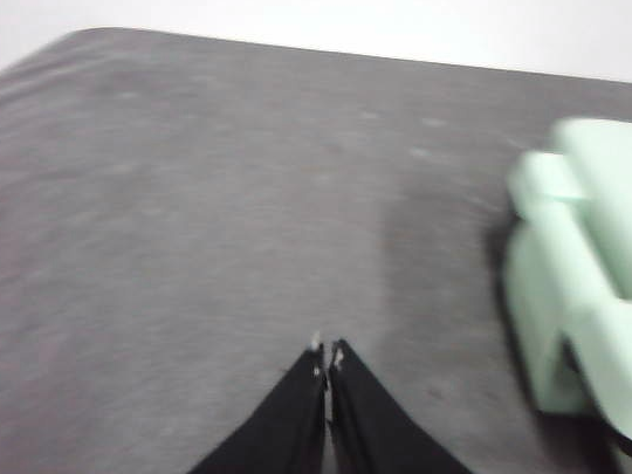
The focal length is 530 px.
Query: Need depth of the point at (204, 395) from the camera.
Result: 9.7 inches
Query: Camera-to-point at (379, 362) range?
Result: 10.6 inches
Query: distance from camera to the point at (196, 400)?
Result: 9.6 inches
Query: How far off is the point at (478, 151) from whoever took this picture?
Result: 18.6 inches
Query: Pick the nearer of the point at (358, 189) and the point at (309, 87).
Result: The point at (358, 189)
Query: Please give distance of the point at (204, 395) from the point at (358, 189).
Result: 8.3 inches
